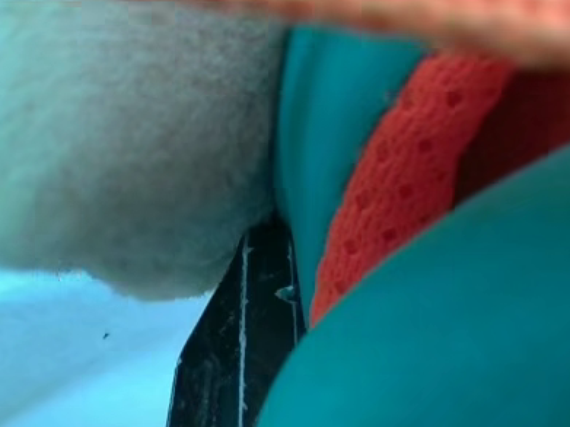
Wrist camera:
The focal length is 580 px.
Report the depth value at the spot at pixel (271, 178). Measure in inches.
3.0 in.

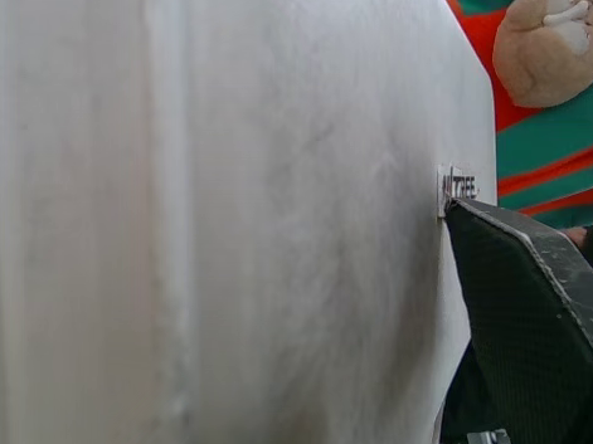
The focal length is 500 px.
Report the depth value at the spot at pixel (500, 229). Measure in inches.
3.2 in.

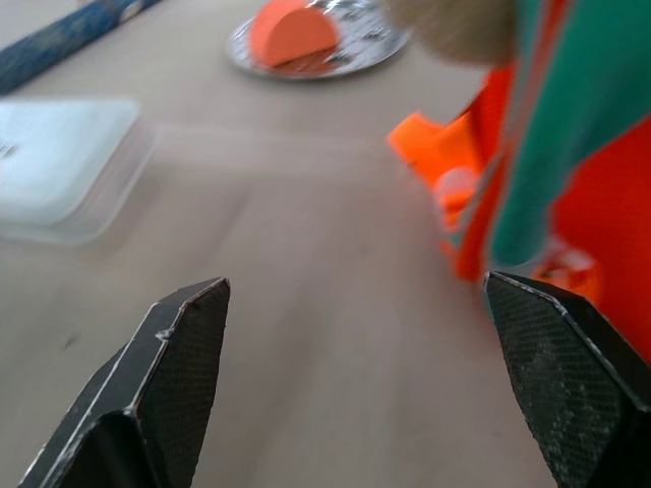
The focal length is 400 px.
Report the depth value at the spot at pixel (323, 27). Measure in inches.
15.0 in.

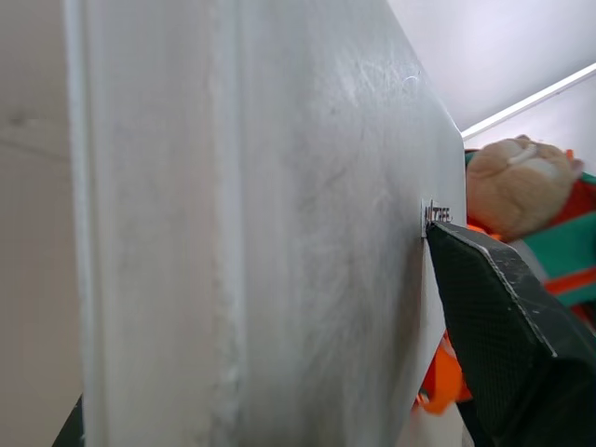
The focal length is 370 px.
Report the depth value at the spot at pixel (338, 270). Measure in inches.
2.4 in.

